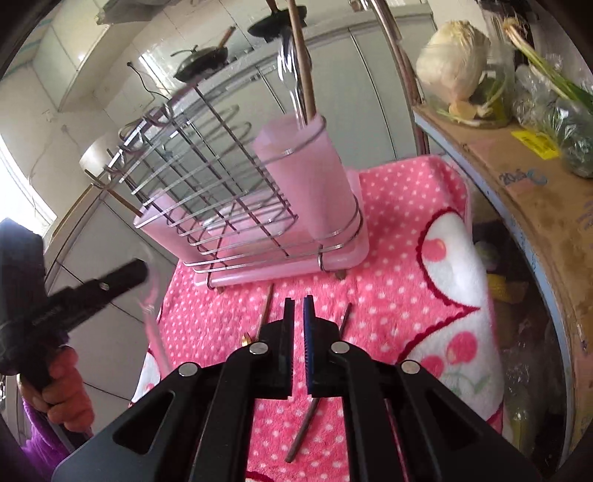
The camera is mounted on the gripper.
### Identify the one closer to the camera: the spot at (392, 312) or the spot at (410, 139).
spot at (392, 312)

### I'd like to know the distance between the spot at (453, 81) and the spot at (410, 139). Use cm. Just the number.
77.7

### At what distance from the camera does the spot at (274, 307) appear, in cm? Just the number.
27.3

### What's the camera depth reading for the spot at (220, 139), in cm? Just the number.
93.5

